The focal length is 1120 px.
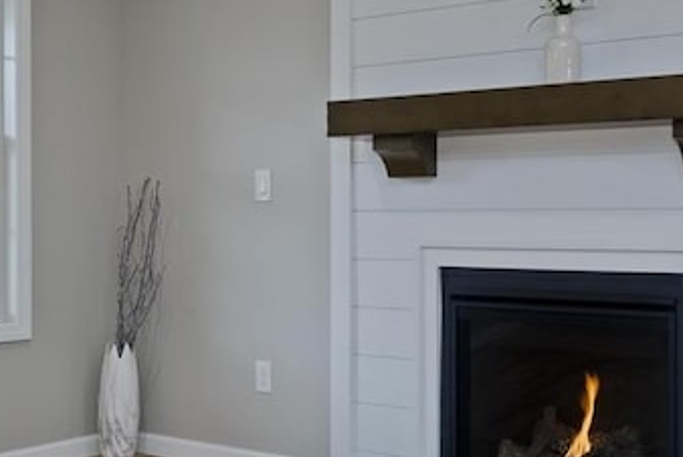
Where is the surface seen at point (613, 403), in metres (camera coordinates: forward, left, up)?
(3.51, -0.84, -0.54)

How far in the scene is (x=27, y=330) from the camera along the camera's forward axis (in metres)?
4.32

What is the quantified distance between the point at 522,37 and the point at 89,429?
7.83ft

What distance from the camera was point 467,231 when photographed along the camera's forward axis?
3.70 m

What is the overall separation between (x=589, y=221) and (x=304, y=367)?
50.0 inches

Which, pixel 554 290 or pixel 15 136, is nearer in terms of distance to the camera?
pixel 554 290

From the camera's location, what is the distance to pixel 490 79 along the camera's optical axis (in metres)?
3.64

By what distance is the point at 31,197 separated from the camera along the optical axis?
4335mm

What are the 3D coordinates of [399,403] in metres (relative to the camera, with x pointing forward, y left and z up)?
(3.84, -0.20, -0.60)

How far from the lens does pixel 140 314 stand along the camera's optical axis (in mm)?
4629

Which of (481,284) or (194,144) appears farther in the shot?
(194,144)

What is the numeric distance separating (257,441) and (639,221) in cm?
175

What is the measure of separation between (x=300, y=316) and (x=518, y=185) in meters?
1.04

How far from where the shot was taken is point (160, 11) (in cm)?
460

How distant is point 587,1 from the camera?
3.45 meters

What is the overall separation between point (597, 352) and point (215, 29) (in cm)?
197

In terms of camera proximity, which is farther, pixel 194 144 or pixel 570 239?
pixel 194 144

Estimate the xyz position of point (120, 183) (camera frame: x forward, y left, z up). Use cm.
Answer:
(470, 93, 19)

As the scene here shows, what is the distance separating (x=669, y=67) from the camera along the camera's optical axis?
3.31 meters

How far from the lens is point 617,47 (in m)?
3.41

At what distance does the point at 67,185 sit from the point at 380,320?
1471 millimetres
